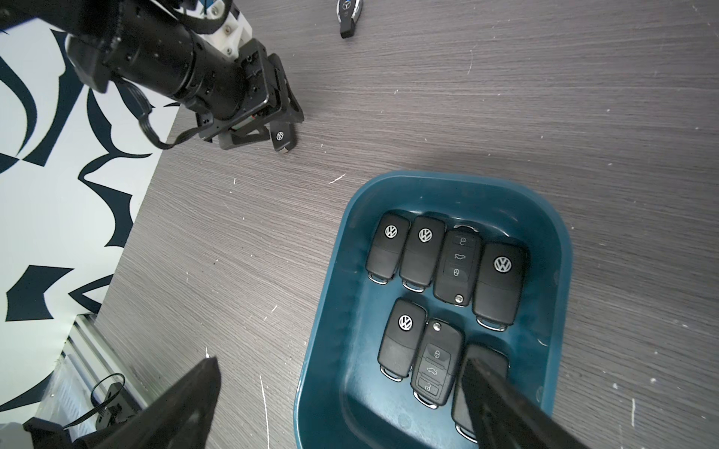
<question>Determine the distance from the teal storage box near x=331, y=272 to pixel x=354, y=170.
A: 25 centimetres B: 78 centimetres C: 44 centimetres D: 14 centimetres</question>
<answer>D</answer>
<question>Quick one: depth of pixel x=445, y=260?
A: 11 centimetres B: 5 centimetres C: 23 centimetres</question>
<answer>C</answer>
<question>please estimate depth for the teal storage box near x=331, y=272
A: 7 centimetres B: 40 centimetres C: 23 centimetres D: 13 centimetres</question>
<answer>C</answer>
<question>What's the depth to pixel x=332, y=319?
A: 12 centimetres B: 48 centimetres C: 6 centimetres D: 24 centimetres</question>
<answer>D</answer>
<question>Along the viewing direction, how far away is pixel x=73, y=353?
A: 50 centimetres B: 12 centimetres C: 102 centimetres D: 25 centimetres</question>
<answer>A</answer>
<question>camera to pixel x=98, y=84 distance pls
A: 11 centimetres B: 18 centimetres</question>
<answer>B</answer>
